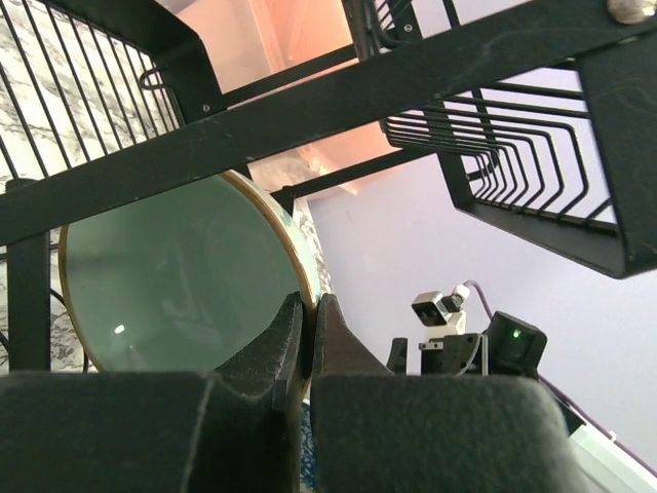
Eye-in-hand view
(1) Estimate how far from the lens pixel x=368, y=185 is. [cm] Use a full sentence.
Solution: In camera coordinates, pixel x=368, y=185 has a depth of 86.9 cm.
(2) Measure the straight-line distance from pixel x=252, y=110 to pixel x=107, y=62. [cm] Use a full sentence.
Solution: Between pixel x=252, y=110 and pixel x=107, y=62, the distance is 31.6 cm.
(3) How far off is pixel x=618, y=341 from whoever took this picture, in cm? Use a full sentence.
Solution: Relative to the camera, pixel x=618, y=341 sits at a depth of 77.7 cm.
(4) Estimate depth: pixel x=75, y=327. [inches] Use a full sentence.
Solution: The range from the camera to pixel x=75, y=327 is 6.7 in.
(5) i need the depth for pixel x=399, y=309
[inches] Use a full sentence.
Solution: The depth of pixel x=399, y=309 is 34.3 in.
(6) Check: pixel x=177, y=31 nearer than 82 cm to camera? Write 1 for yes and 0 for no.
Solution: 1
